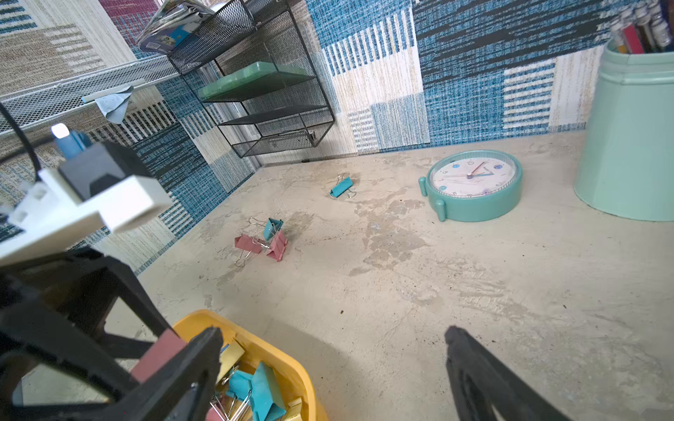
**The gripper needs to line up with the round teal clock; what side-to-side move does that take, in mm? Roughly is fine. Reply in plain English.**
Estimate: 198 mm to the right.

